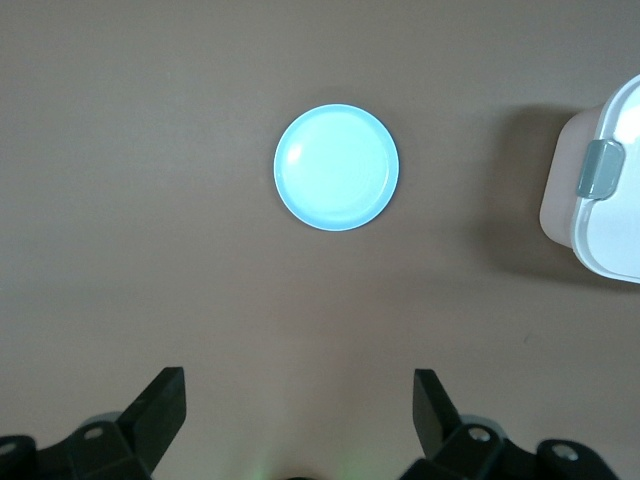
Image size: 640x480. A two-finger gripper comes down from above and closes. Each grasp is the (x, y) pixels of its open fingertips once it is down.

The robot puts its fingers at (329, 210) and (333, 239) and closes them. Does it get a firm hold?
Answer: Yes

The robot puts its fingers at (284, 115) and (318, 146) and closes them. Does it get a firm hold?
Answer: Yes

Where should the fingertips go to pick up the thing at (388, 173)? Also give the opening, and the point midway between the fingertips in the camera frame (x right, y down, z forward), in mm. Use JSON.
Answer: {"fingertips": [[318, 99], [329, 140]], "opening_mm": 62, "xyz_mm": [1, -186, 580]}

